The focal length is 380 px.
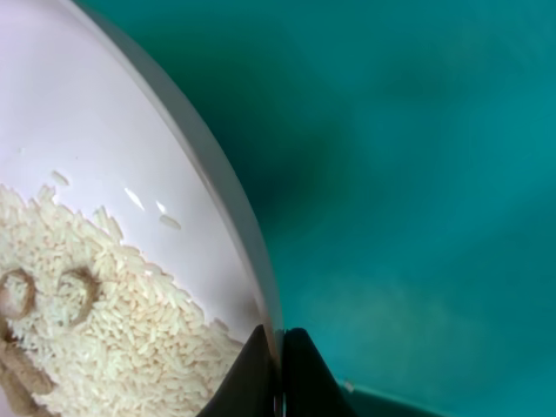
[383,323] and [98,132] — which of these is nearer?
[98,132]

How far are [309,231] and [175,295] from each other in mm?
107

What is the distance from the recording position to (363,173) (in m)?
0.184

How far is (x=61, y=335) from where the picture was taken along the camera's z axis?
0.118m

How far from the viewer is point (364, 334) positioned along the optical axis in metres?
0.203

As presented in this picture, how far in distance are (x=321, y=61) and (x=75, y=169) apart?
0.120 metres

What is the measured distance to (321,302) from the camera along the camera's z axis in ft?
0.677

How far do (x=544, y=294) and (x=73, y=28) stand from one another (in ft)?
0.672

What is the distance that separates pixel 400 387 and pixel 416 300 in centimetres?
5.2

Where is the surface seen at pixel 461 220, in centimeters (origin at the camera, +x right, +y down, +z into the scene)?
(8.5, 0.5, 17.5)

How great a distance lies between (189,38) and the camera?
0.644ft

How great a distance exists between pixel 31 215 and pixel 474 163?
0.171m

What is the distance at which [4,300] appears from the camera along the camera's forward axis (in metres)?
0.122

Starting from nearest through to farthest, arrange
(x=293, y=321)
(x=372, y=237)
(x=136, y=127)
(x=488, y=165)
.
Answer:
(x=136, y=127), (x=488, y=165), (x=372, y=237), (x=293, y=321)

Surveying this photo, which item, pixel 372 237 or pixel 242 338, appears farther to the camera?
pixel 372 237

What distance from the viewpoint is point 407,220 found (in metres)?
0.182

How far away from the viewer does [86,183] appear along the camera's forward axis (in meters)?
0.106

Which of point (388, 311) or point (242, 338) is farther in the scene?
point (388, 311)

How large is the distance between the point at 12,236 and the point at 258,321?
83 mm

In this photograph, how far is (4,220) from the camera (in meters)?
0.118

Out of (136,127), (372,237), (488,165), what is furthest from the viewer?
(372,237)

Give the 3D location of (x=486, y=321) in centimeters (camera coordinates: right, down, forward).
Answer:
(10.0, 5.4, 18.1)

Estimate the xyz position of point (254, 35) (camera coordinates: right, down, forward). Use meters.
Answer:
(-0.011, -0.084, 0.186)
